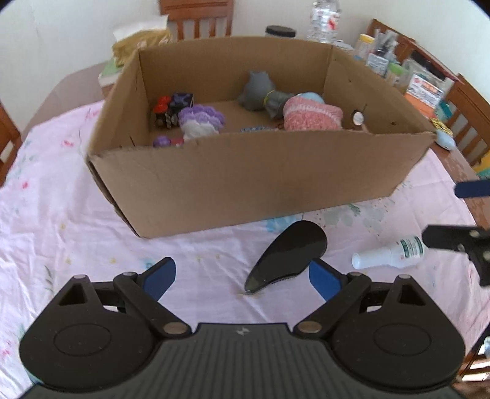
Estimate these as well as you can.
Please state which is smaller in reality, the glossy black oval hairbrush or the brown cardboard box at (230, 178). Return JSON.
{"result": "glossy black oval hairbrush"}
The brown cardboard box at (230, 178) remains still. In the picture, must the glossy black oval hairbrush travel down or up to get to it? Return JSON.
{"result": "up"}
